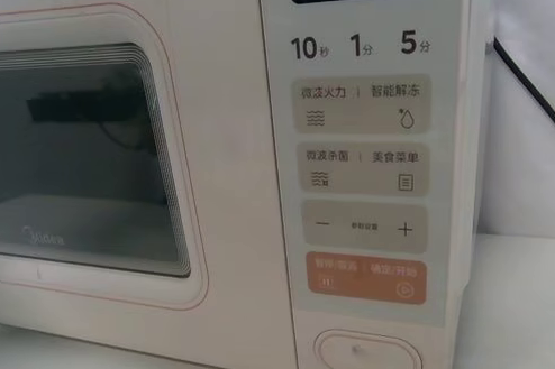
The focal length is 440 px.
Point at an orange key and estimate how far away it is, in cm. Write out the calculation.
Location: (364, 278)
Edges: (306, 271), (426, 284)
Apparent span = √((426 - 306)² + (284 - 271)²) = 121 px
Physical span ≈ 5.7 cm
Depth = focal length × physical span / apparent span = 440 × 5.7 / 121 = 20.7 cm
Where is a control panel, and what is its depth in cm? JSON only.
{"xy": [364, 176], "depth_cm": 18.7}
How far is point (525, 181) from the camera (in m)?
0.44
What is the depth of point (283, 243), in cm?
21.4
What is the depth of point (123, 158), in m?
0.23
